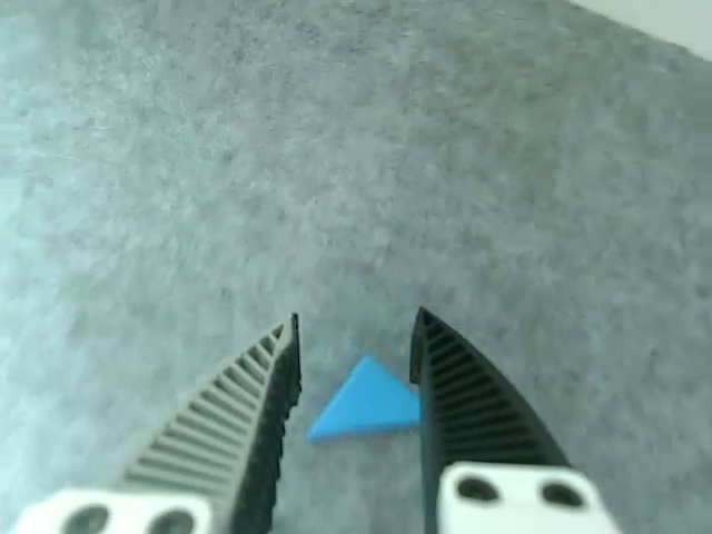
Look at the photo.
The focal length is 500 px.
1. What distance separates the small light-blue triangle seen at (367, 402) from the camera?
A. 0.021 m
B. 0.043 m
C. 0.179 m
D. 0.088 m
C.
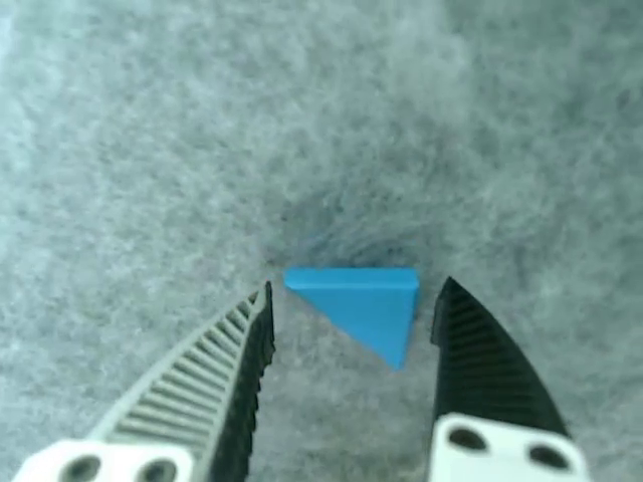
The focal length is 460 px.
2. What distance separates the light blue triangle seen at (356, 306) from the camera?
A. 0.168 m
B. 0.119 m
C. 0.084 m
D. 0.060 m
B.
